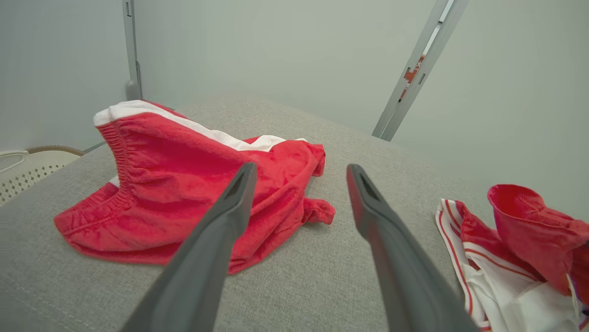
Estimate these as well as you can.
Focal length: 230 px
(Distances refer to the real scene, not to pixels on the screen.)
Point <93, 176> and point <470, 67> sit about 93.5 cm from each other.
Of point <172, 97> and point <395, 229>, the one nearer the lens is point <395, 229>.
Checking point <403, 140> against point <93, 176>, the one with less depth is point <93, 176>.
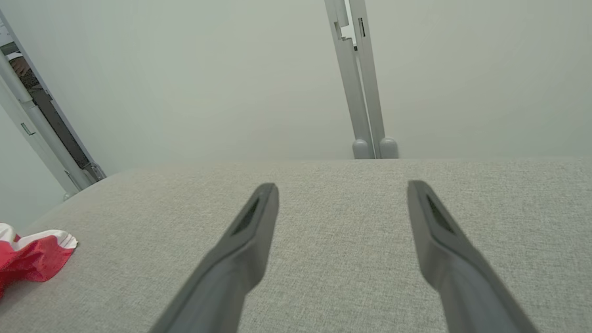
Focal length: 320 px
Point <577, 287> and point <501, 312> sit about 19.4 cm from each other.
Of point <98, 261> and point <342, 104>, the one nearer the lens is point <98, 261>.
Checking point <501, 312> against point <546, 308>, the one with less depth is point <501, 312>.
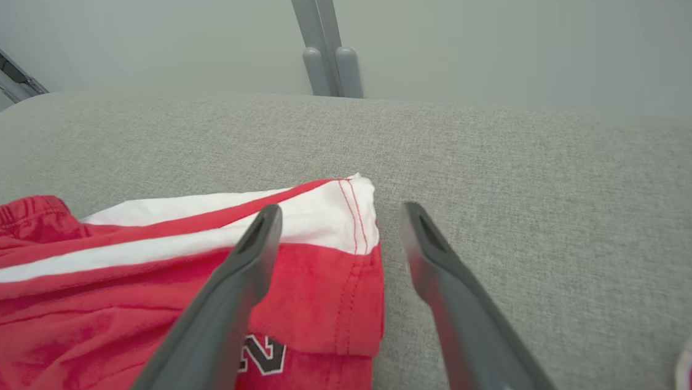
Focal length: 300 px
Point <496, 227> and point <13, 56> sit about 138.9 cm from each other.
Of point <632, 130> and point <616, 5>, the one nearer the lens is point <632, 130>.
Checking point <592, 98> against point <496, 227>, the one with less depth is point <496, 227>.
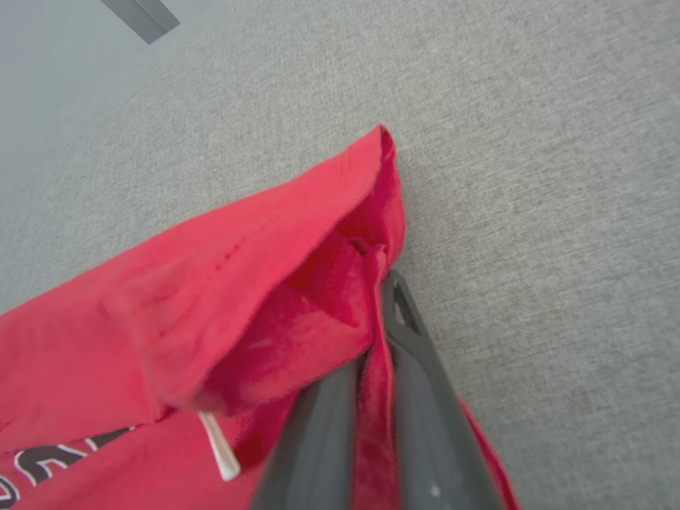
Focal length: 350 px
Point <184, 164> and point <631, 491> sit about 23.5 cm from each other.
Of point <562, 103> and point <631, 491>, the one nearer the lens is point <631, 491>.
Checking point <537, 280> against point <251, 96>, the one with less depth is point <537, 280>.
